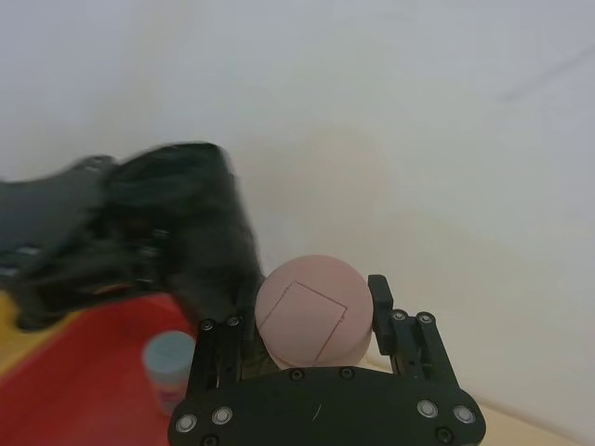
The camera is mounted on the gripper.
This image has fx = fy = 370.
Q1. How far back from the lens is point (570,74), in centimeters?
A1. About 20.1 cm

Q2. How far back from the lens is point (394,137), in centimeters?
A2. About 26.3 cm

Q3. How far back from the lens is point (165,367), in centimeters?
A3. About 33.9 cm

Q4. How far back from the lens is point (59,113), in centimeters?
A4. About 40.4 cm

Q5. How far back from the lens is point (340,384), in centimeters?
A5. About 10.7 cm

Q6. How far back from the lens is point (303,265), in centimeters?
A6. About 15.8 cm

